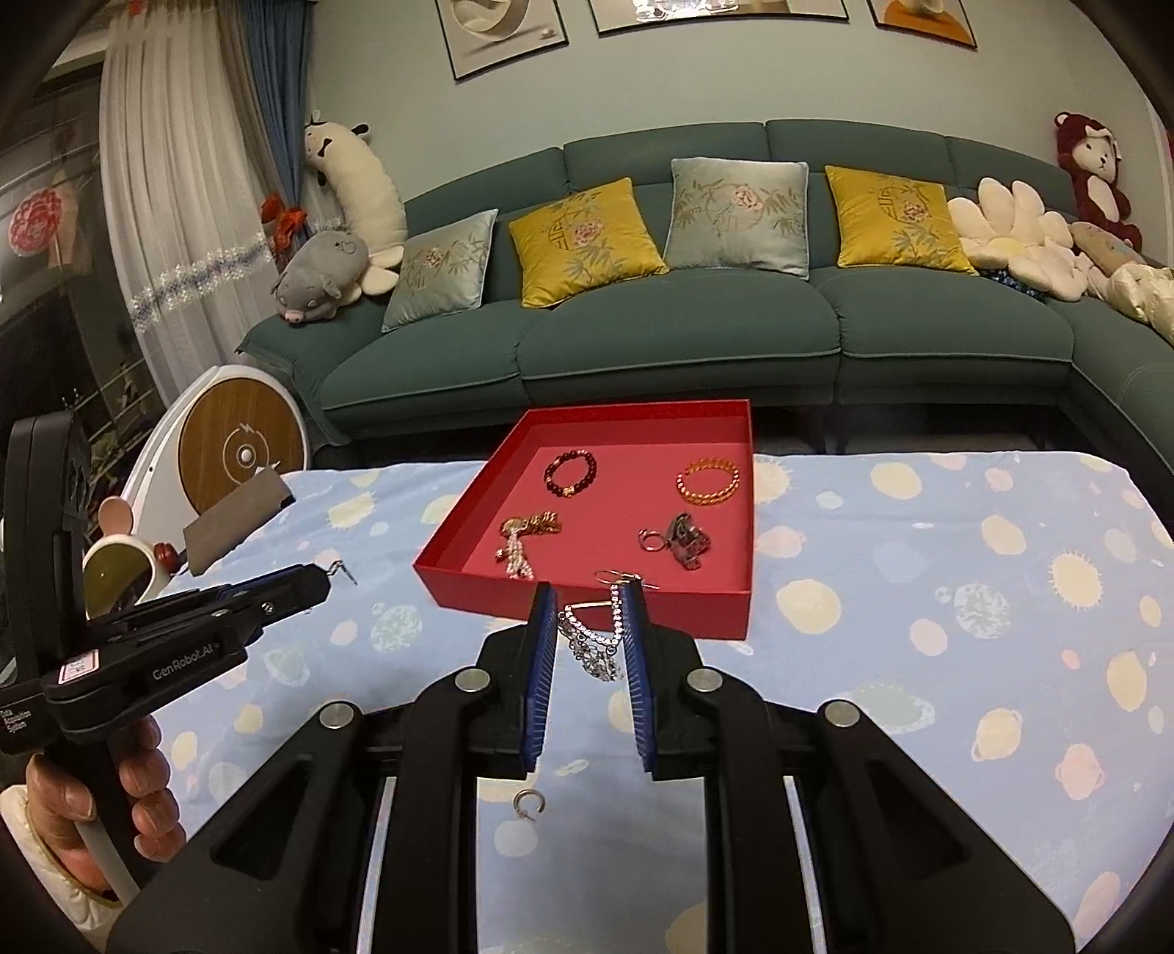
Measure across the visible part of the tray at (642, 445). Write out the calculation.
Physical size ≈ 25.0 cm
Opposite edges: (457, 502), (753, 521)
Size in pixels = √((753 - 457)² + (521 - 502)²) = 297 px
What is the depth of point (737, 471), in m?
0.393
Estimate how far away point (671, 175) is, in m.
1.218
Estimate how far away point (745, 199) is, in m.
1.014
